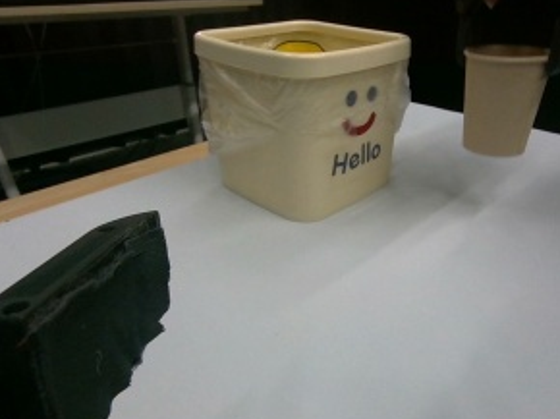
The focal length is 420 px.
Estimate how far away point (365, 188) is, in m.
0.421
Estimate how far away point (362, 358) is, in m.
0.250
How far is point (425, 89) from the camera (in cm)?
102.5
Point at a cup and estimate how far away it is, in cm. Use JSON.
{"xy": [506, 76], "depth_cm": 33.1}
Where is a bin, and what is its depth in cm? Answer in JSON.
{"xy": [306, 82], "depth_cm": 31.9}
